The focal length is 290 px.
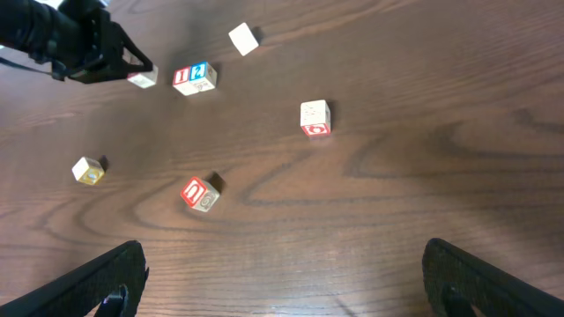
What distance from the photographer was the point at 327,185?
326 millimetres

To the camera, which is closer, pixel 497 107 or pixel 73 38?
pixel 497 107

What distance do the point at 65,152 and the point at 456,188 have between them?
632 millimetres

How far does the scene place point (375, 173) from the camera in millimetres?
310

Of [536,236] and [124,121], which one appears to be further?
[124,121]

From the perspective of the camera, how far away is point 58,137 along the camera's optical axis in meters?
0.56

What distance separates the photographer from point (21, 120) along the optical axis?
635mm

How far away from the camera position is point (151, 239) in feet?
1.29

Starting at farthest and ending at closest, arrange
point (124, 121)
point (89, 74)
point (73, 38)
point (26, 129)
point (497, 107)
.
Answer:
point (26, 129) → point (124, 121) → point (89, 74) → point (73, 38) → point (497, 107)

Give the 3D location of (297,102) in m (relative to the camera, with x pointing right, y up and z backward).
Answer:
(0.024, 0.072, -0.380)

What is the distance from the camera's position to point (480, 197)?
0.876 feet

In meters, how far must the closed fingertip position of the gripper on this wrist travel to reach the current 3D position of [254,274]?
0.25

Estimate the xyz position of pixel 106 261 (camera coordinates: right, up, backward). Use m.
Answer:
(-0.047, -0.028, -0.077)

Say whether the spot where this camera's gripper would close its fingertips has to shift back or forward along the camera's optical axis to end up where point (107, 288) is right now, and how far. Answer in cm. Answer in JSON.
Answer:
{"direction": "back", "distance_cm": 1.8}

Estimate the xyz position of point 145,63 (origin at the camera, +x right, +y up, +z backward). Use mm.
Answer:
(-195, 137, -416)

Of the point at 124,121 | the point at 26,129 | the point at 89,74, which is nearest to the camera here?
the point at 89,74

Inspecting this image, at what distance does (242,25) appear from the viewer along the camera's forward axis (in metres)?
0.43

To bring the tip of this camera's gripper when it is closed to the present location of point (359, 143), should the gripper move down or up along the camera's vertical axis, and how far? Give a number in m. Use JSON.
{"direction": "up", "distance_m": 0.050}

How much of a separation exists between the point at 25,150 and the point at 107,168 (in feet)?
0.88

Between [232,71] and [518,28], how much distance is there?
0.36 metres

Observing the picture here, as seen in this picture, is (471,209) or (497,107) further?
(497,107)

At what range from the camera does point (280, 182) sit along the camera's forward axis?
0.35 m

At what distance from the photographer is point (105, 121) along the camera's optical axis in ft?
1.70

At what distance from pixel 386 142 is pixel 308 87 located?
0.418ft

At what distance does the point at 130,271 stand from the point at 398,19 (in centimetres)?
40.3

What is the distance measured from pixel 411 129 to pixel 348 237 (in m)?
0.14

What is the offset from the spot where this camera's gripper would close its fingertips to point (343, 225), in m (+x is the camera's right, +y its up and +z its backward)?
(0.068, -0.038, -0.210)
